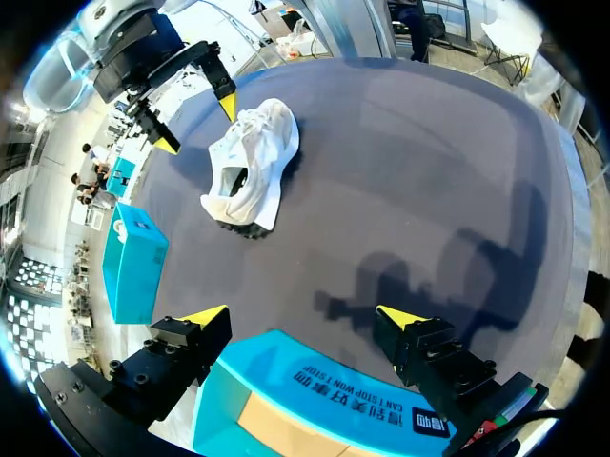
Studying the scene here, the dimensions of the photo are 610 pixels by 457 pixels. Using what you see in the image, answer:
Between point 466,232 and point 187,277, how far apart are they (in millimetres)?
553

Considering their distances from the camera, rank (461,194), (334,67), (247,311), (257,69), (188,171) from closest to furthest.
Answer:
(461,194), (247,311), (334,67), (188,171), (257,69)

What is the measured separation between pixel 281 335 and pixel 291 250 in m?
0.135

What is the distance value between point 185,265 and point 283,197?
301 mm

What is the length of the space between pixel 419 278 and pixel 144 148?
1.825 metres

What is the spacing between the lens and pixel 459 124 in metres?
0.237

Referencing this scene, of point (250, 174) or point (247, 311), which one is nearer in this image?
point (250, 174)

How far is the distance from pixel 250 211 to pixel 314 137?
184mm

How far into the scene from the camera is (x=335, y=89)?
1.181 feet

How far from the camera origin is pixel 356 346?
0.242 m

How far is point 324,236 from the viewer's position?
300mm

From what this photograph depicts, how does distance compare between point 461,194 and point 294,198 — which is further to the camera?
point 294,198

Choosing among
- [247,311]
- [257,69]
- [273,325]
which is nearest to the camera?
[273,325]

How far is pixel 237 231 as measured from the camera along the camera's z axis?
0.352 meters

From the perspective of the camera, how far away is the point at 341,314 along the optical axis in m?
0.262

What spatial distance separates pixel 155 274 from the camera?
18.30 inches

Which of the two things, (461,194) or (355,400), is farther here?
(461,194)

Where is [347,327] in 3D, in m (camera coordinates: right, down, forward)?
(0.062, 0.132, 0.255)

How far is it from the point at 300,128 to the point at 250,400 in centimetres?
55.8

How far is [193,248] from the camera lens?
0.427 metres

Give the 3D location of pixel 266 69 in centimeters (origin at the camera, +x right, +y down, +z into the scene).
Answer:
(-12.4, -55.1, 50.7)

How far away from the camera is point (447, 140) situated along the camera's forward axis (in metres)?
0.244

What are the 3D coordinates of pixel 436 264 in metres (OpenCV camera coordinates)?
(0.177, 0.041, 0.224)
